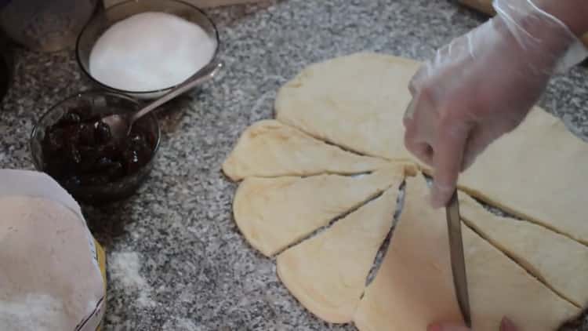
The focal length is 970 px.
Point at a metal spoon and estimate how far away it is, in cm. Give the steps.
Position in the image: (128, 120)
Opposite edges: (111, 131), (221, 63)
Span in pixels = sqrt((221 - 111)^2 + (131 - 63)^2) = 129 px
True span: about 12.4 cm
Depth = focal length * true span / span in pixels = 970 * 12.4 / 129 = 93.2 cm
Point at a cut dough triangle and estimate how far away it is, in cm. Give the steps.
Position in the image: (302, 204)
Opposite edges: (237, 223), (404, 176)
Span in pixels = sqrt((404 - 237)^2 + (223 - 176)^2) = 173 px
True span: about 16.6 cm
Depth = focal length * true span / span in pixels = 970 * 16.6 / 173 = 93.1 cm
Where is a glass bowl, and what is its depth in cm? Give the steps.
Position in the image: (101, 110)
Opposite edges: (56, 105), (142, 182)
Span in pixels = sqrt((142 - 56)^2 + (182 - 105)^2) = 115 px
True span: about 11.0 cm
Depth = focal length * true span / span in pixels = 970 * 11.0 / 115 = 92.8 cm
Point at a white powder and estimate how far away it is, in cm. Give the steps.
Position in the image: (150, 52)
Opposite edges: (89, 63), (215, 41)
Span in pixels = sqrt((215 - 89)^2 + (63 - 41)^2) = 128 px
True span: about 13.3 cm
Depth = focal length * true span / span in pixels = 970 * 13.3 / 128 = 100.8 cm
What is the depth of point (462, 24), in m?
1.104
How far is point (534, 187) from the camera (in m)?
0.948
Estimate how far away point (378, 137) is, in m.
0.984
